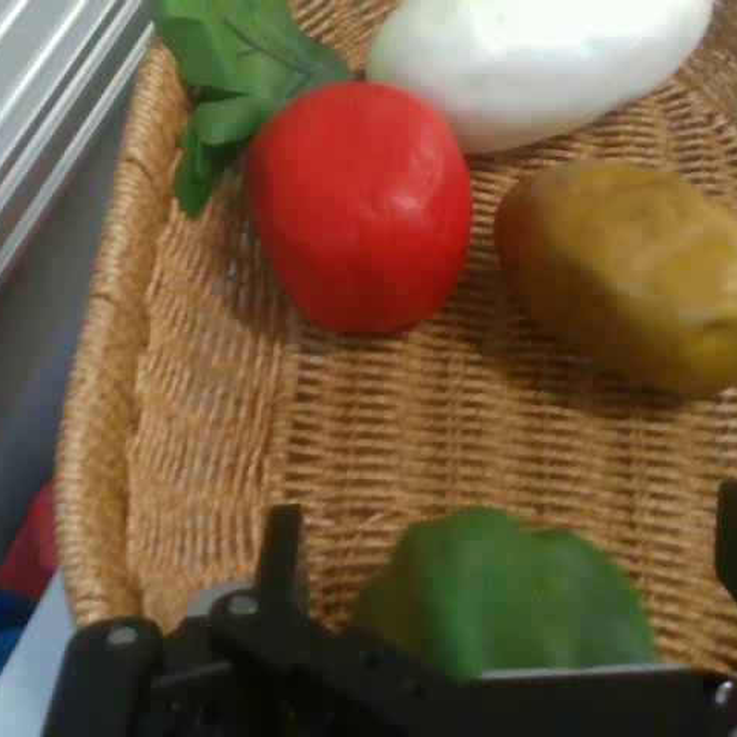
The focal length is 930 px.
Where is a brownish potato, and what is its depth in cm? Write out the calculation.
Pixel: (642, 272)
Edge pixels: (585, 352), (693, 186)
Size in the image = sqrt((693 - 585)^2 + (352 - 186)^2) = 198 px
True size ≈ 5.7 cm
Depth = focal length * true size / size in the image = 930 * 5.7 / 198 = 26.8 cm
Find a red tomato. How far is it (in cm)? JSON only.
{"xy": [363, 201], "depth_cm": 26.9}
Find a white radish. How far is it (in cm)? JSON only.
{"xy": [535, 54], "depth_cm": 30.1}
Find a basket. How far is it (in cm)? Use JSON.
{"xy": [195, 461], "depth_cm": 29.0}
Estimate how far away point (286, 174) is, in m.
0.277
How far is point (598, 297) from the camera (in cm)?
26.7
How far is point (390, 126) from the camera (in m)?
0.275
